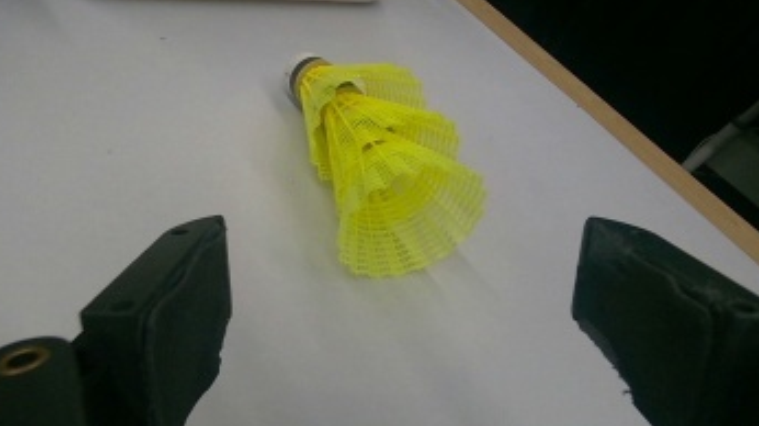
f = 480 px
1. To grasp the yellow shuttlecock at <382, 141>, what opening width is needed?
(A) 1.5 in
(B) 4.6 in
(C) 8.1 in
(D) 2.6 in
D
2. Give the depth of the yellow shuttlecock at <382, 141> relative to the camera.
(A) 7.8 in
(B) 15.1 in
A
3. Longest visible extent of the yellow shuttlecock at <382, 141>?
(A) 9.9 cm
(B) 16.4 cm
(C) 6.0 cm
A
